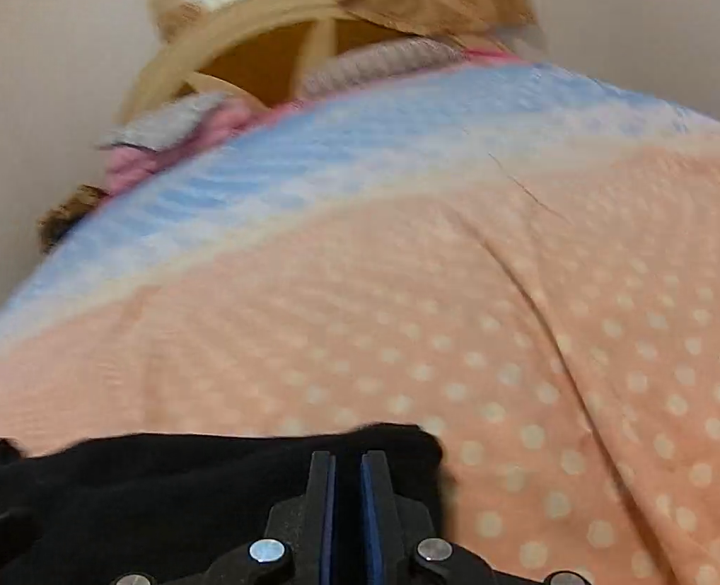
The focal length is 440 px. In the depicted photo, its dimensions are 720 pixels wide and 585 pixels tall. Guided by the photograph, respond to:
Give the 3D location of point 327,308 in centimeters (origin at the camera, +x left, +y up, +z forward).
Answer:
(2.1, -1.0, 27.3)

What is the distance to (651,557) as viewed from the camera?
10.1 cm

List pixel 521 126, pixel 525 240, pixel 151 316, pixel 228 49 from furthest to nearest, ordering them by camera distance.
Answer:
pixel 228 49 → pixel 521 126 → pixel 151 316 → pixel 525 240

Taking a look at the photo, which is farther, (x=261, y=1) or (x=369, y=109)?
(x=261, y=1)

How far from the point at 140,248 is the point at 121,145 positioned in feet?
3.45

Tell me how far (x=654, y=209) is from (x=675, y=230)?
0.123ft

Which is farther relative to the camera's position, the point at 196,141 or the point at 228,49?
the point at 228,49

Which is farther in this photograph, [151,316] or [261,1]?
[261,1]

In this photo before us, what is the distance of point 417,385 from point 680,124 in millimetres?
514

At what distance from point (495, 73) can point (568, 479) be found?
1091 millimetres

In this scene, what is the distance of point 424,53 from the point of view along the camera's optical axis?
139.4 cm

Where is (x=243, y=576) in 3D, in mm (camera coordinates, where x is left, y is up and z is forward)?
(20, -48, 61)

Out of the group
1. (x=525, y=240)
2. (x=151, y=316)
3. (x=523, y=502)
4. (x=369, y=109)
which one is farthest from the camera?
(x=369, y=109)

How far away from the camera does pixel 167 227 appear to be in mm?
672

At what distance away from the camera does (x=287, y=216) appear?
497 mm

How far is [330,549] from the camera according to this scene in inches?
2.83

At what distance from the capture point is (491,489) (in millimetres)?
146

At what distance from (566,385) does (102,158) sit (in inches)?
89.26

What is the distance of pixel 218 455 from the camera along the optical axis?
0.18 metres

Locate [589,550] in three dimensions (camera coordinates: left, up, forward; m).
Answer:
(-0.081, -0.086, 0.115)

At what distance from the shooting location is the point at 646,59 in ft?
4.56

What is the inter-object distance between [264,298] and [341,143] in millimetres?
492

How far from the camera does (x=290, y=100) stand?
5.662ft
